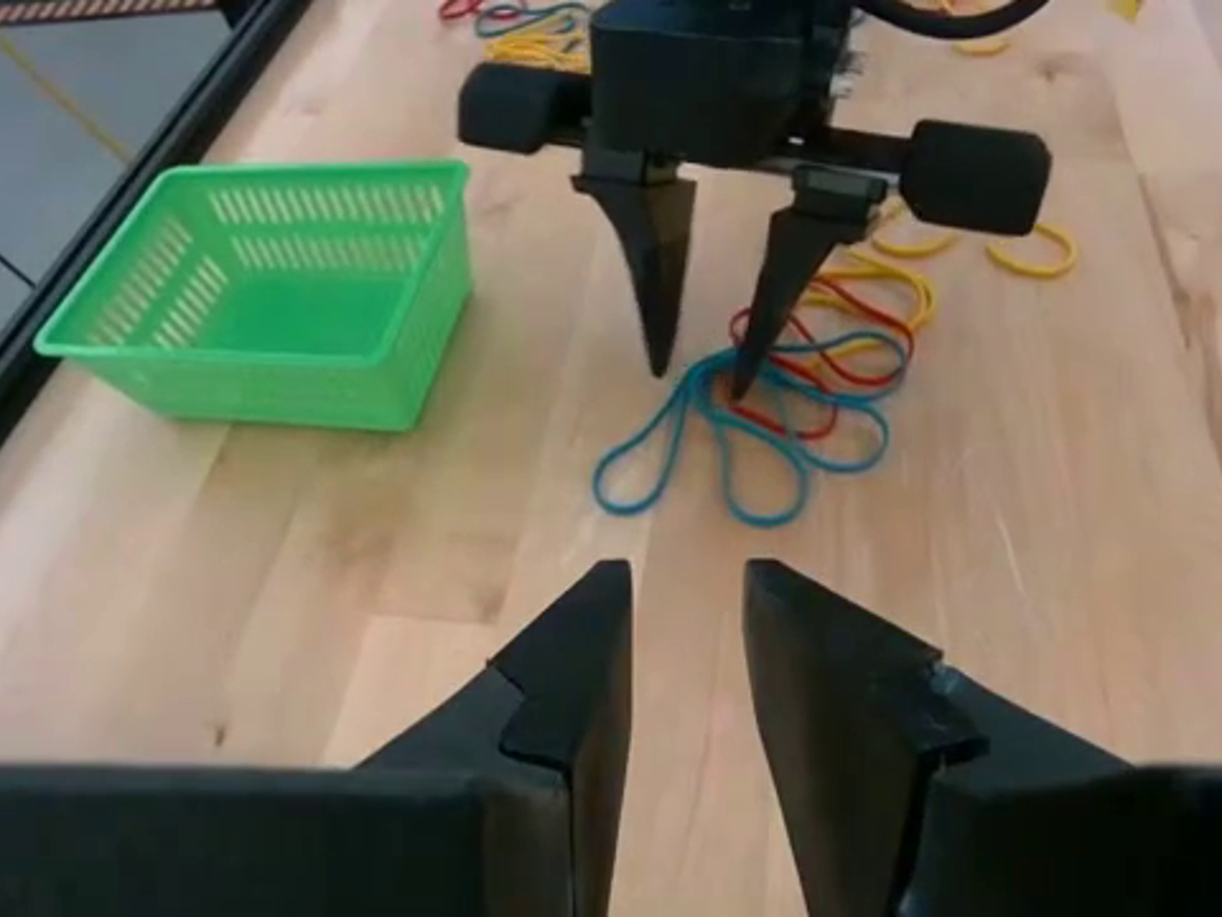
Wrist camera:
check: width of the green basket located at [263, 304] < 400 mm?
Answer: yes
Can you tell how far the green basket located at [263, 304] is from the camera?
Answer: 39.1 cm
